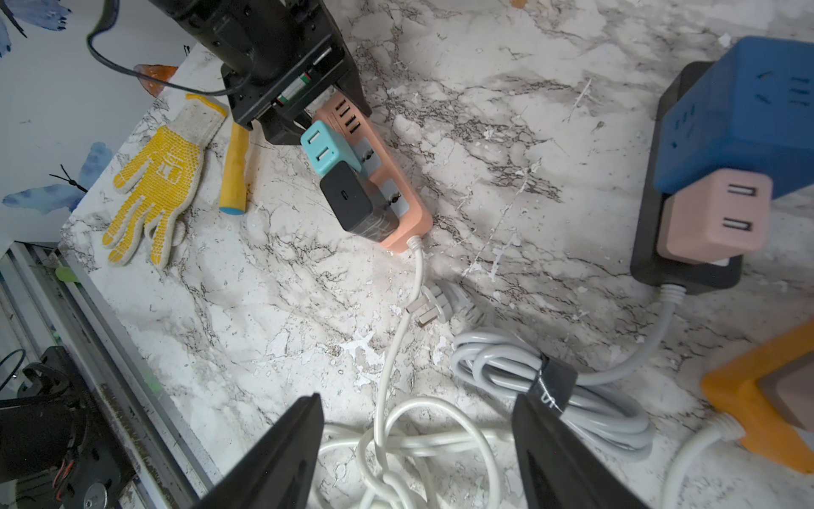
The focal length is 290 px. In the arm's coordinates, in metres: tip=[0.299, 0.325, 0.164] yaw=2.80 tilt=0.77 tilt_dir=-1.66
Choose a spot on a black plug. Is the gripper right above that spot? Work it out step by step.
Black plug: pixel (654, 269)
Spot straight below the gripper: (452, 370)
Error right in the image ≈ 0.143 m
Error up in the image ≈ 0.068 m
Image right, in the arm's axes = (cos(yaw), sin(yaw)) = (cos(2.80), sin(2.80)) = (-0.942, 0.335)
Image up, in the arm's axes = (-sin(yaw), cos(yaw)) = (-0.335, -0.942)
Move = error right * image right + error up * image up = 0.143 * (-0.942, 0.335) + 0.068 * (-0.335, -0.942) = (-0.157, -0.016) m
Goal = tip + move = (0.299, 0.325) + (-0.157, -0.016) = (0.142, 0.309) m
Length of the move = sqrt((-0.157)^2 + (-0.016)^2) = 0.158 m
Lined up (within 0.02 m)? 0.158 >= 0.02, so no
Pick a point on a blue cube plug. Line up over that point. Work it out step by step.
Blue cube plug: pixel (739, 122)
Spot straight below the gripper: (452, 370)
Error right in the image ≈ 0.159 m
Error up in the image ≈ 0.124 m
Image right, in the arm's axes = (cos(yaw), sin(yaw)) = (cos(2.80), sin(2.80)) = (-0.942, 0.335)
Image up, in the arm's axes = (-sin(yaw), cos(yaw)) = (-0.335, -0.942)
Move = error right * image right + error up * image up = 0.159 * (-0.942, 0.335) + 0.124 * (-0.335, -0.942) = (-0.191, -0.064) m
Goal = tip + move = (0.299, 0.325) + (-0.191, -0.064) = (0.108, 0.261) m
Length of the move = sqrt((-0.191)^2 + (-0.064)^2) = 0.201 m
Lined up before moving (within 0.02 m)? 0.201 >= 0.02, so no
